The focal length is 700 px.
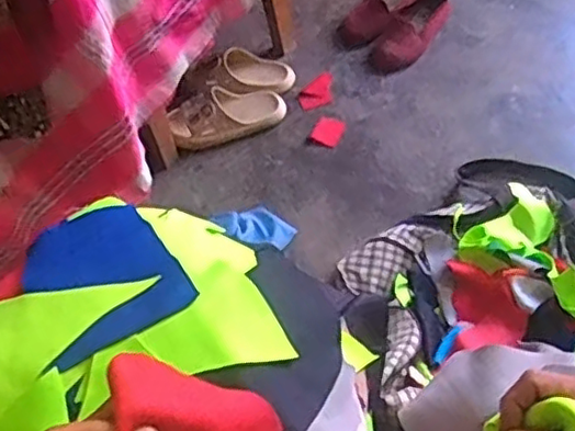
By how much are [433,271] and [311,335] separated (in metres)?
0.53

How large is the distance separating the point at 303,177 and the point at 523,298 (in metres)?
0.45

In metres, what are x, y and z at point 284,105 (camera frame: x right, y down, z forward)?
(-0.005, -0.202, 1.281)

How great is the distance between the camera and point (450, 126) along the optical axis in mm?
1261

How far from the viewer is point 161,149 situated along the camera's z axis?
1208 mm

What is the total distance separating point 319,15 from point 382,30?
0.14 m

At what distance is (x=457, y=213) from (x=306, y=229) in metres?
0.25

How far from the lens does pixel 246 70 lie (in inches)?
52.30

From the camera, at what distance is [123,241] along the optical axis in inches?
22.60

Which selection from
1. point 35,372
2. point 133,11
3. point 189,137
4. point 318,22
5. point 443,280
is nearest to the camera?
point 35,372

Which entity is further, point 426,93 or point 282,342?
point 426,93

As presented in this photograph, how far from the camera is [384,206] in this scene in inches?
45.61

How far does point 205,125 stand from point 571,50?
0.73 metres

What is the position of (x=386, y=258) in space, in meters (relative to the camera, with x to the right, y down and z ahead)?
(0.147, 0.063, 1.029)

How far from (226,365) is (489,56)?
1058 mm

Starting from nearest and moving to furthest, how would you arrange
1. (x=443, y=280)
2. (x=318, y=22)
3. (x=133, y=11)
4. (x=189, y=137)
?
(x=133, y=11) → (x=443, y=280) → (x=189, y=137) → (x=318, y=22)

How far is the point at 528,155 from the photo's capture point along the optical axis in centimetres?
120.7

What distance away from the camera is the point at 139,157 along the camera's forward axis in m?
0.94

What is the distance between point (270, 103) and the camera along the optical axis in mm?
1276

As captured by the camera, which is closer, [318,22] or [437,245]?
[437,245]

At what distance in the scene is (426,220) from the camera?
105.7 cm

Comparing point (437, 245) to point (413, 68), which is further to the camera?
point (413, 68)

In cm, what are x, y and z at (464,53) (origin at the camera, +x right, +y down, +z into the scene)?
(35.2, -32.3, 136.3)
